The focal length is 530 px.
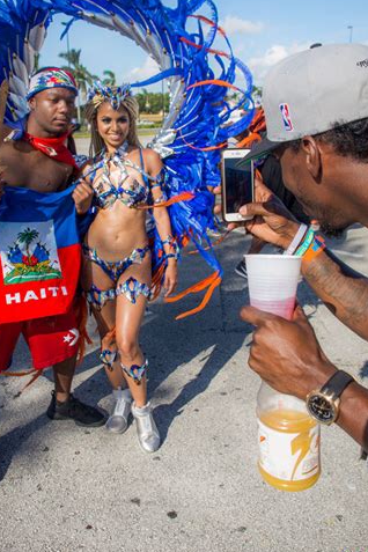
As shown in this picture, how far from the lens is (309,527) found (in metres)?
2.53

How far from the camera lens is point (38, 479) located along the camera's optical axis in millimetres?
2850

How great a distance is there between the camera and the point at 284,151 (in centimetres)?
186

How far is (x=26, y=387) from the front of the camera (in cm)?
380

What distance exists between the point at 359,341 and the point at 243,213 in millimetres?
2383

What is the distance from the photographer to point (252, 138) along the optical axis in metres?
4.05

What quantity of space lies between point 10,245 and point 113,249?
64 centimetres

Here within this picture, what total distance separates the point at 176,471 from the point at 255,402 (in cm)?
87

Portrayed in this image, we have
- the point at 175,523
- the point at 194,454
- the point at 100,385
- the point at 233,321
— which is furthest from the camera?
the point at 233,321

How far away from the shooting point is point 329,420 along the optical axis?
1.59 meters

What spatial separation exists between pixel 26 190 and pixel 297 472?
1936mm

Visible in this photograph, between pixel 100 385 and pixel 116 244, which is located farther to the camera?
pixel 100 385

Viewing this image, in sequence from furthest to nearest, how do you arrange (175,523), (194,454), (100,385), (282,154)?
(100,385)
(194,454)
(175,523)
(282,154)

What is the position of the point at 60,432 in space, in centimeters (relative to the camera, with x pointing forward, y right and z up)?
(328, -75, -94)

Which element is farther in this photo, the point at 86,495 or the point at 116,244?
the point at 116,244

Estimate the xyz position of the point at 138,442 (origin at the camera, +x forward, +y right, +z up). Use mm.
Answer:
(3207, -272, -976)

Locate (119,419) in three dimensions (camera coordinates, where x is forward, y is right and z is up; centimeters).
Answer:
(332, -40, -88)

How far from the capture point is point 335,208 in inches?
70.6

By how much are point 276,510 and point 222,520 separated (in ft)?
0.87

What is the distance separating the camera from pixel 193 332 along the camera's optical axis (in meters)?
4.70

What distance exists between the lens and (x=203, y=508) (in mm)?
2655

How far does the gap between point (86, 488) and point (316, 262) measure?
5.38ft

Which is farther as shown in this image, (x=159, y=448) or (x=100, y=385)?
(x=100, y=385)
